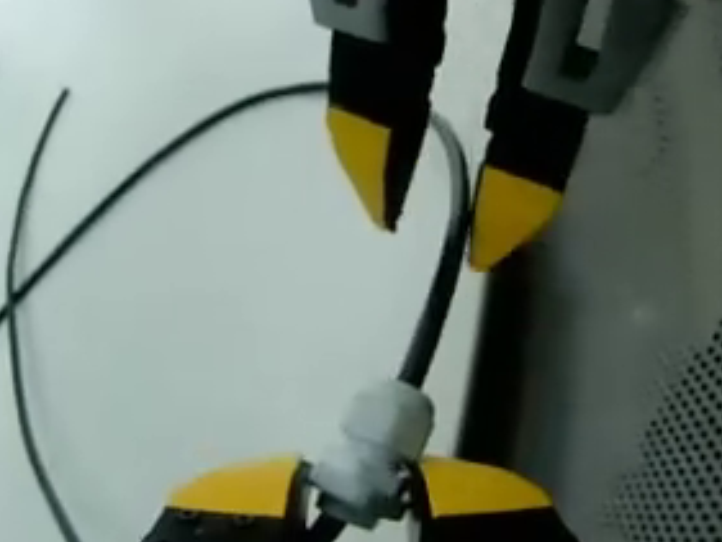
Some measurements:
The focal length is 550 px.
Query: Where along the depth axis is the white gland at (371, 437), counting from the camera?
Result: about 110 millimeters
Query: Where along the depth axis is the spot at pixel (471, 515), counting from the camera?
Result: about 85 millimeters
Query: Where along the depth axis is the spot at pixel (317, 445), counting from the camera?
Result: about 220 millimeters
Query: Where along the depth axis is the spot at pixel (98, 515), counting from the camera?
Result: about 229 millimeters
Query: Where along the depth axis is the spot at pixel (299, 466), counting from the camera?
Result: about 108 millimeters
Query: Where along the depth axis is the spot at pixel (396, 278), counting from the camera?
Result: about 245 millimeters
